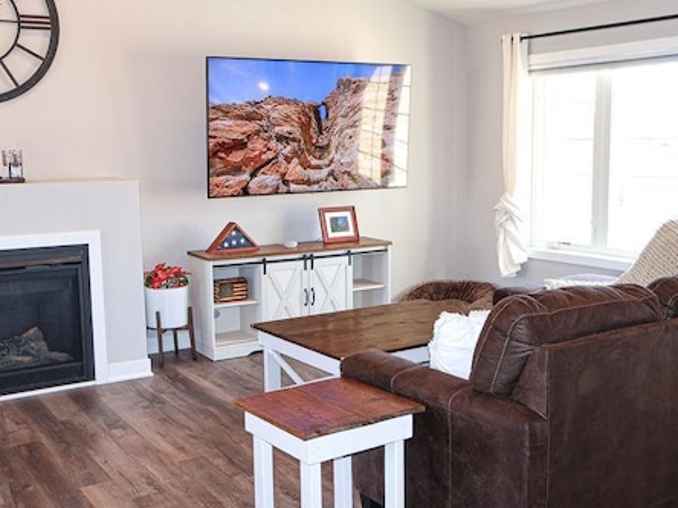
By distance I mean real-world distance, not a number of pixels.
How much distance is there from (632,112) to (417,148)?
71.6 inches

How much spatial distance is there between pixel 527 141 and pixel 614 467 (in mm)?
4207

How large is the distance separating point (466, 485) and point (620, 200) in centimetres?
386

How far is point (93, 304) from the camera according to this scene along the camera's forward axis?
17.1 feet

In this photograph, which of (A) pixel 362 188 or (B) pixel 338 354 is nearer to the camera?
(B) pixel 338 354

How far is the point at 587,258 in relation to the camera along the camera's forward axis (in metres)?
6.14

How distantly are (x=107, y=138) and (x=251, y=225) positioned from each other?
1202 mm

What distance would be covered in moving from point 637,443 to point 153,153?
13.3 ft

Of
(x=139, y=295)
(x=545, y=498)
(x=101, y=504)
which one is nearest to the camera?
(x=545, y=498)

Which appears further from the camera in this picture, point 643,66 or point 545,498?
point 643,66

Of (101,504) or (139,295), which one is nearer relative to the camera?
(101,504)

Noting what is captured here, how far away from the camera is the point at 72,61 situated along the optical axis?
18.1 ft

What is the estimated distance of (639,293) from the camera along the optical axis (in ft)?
9.12

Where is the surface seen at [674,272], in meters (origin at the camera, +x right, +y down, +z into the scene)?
(1.91, 0.10, 4.80)

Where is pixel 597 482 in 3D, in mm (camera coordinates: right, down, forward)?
(809, 716, 2644)

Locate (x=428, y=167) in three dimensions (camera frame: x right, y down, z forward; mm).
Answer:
(743, -723, 7095)

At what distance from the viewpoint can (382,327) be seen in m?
4.12

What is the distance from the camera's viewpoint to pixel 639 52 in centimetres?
560

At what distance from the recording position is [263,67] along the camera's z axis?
569cm

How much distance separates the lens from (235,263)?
5.73 meters

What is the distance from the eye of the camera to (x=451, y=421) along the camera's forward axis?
2708mm

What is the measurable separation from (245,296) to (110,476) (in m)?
2.24

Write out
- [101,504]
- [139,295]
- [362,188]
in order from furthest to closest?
1. [362,188]
2. [139,295]
3. [101,504]
